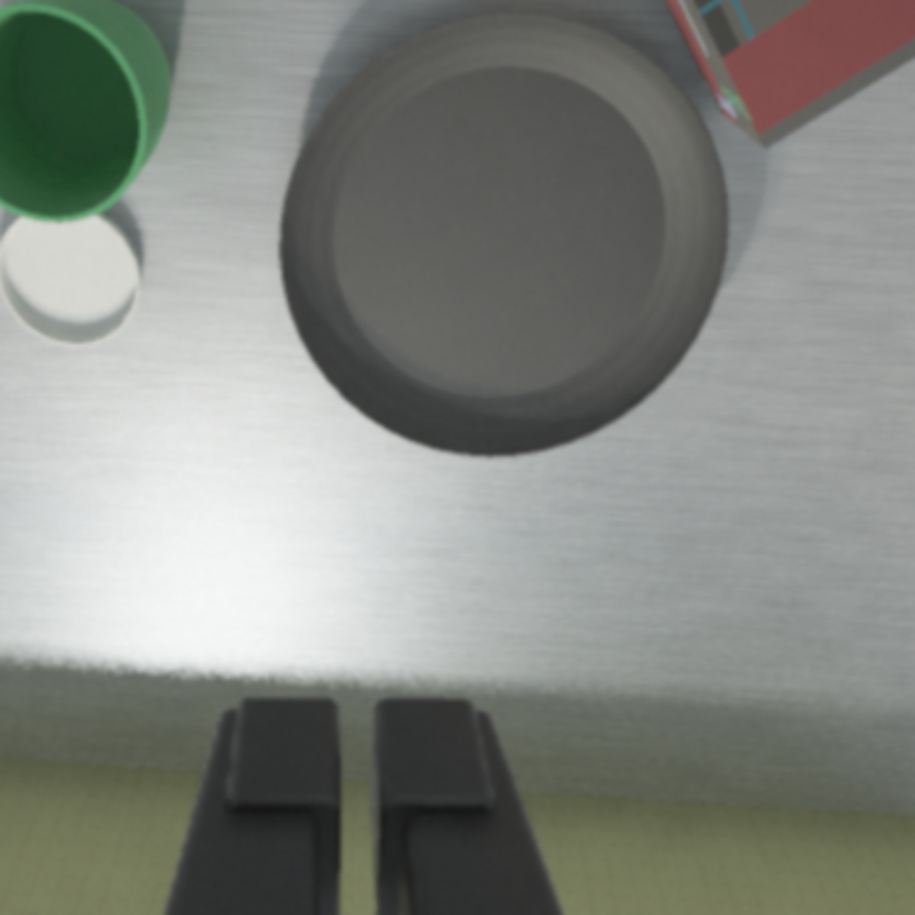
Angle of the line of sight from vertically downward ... 26°
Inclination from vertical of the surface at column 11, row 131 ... 5°
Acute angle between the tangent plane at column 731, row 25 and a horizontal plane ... 0°
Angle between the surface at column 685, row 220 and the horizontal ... 29°
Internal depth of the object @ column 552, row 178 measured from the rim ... 2 centimeters
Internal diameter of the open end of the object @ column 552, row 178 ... 19 centimeters
